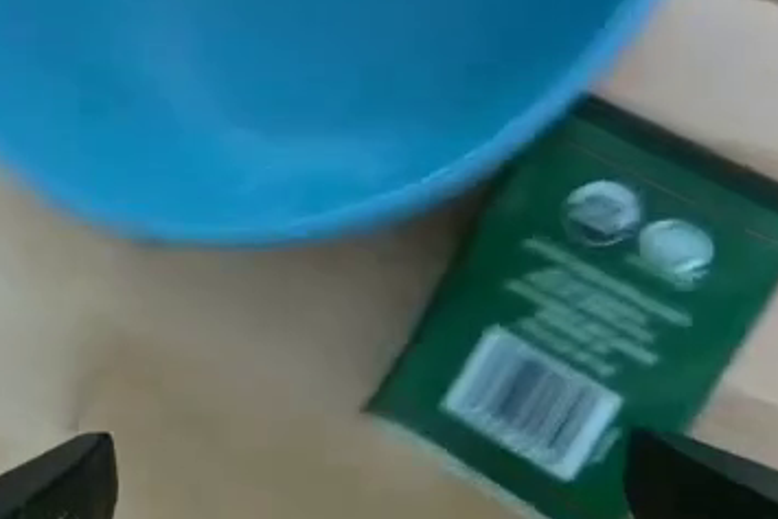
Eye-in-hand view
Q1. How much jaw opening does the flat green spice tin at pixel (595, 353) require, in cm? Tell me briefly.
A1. 5.6 centimeters wide.

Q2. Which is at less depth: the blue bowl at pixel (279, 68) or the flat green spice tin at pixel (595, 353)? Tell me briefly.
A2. The flat green spice tin, it seems.

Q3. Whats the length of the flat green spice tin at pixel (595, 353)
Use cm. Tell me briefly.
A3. Somewhere around 7.9 centimeters.

